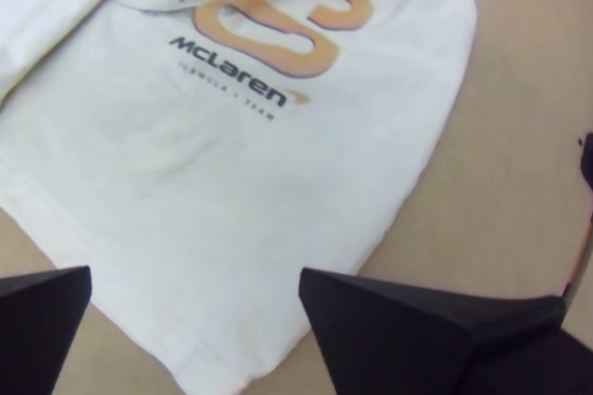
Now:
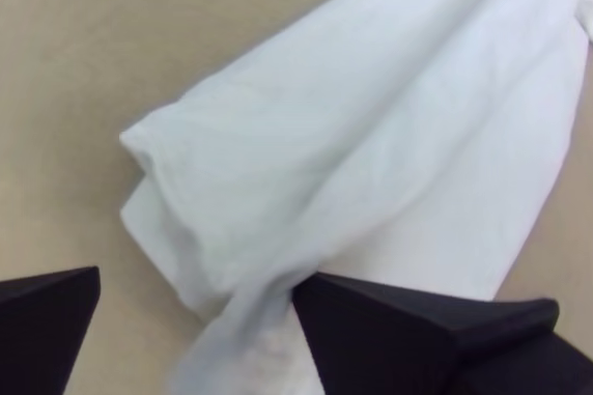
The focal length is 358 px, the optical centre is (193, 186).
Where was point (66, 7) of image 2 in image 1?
out of view
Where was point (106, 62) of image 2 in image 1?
out of view
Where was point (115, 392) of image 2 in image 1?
out of view
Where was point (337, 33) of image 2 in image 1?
out of view
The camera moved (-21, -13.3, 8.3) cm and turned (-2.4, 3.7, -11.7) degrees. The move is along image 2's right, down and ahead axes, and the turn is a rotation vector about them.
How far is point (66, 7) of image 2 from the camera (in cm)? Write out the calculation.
Match in image 1: out of view, so can't triangulate
Depth ≈ 19.4 cm
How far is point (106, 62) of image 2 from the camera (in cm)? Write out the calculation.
Match in image 1: out of view, so can't triangulate
Depth ≈ 18.5 cm
